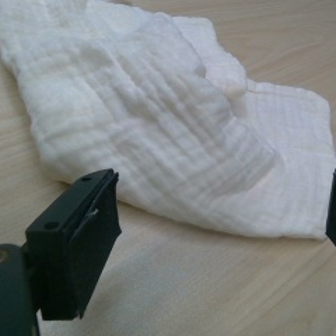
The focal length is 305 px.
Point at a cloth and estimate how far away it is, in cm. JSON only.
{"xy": [177, 126], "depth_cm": 14.6}
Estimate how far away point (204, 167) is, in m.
0.146
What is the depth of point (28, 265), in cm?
6.3
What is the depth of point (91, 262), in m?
0.073
